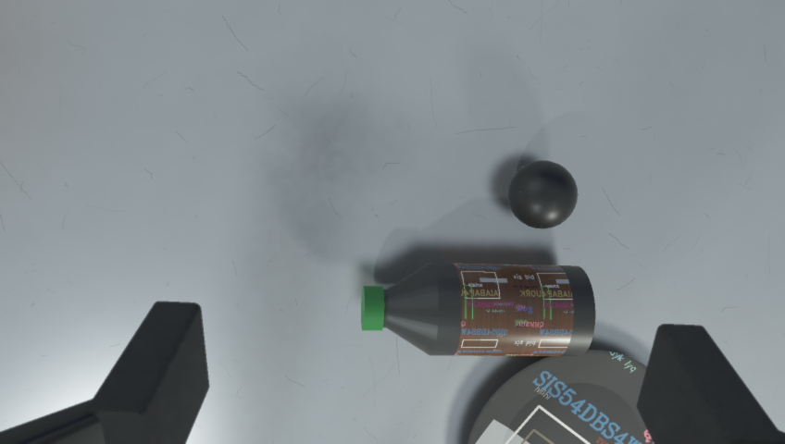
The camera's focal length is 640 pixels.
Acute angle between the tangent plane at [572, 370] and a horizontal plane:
19 degrees
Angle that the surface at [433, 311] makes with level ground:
35 degrees
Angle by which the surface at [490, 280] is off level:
56 degrees
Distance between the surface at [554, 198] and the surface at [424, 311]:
0.111 metres
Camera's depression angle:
77 degrees
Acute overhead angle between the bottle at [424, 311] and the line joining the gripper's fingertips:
0 degrees
